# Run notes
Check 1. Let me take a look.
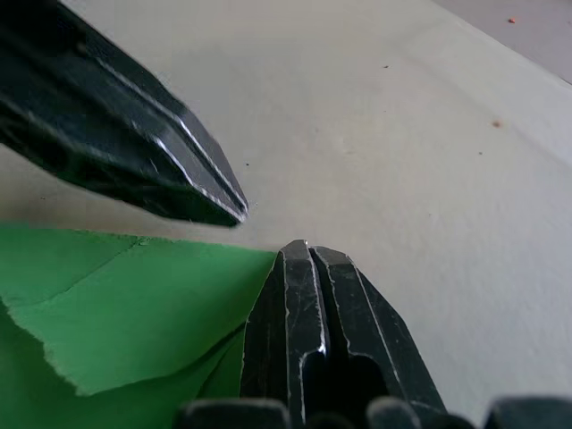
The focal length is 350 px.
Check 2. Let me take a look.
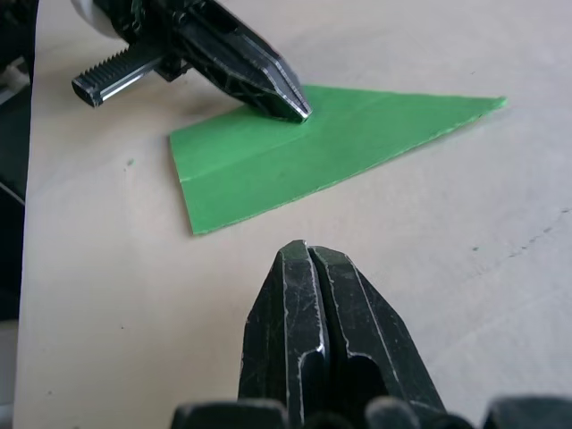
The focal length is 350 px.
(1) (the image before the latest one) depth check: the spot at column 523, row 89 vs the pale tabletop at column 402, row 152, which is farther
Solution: the spot at column 523, row 89
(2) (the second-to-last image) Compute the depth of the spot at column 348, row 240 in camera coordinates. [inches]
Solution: 4.4 inches
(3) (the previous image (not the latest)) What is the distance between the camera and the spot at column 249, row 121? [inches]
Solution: 5.4 inches
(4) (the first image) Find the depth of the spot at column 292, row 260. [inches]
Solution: 3.2 inches
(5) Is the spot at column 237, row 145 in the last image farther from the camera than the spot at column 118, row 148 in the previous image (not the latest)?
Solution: yes
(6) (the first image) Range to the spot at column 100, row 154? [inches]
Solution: 2.8 inches
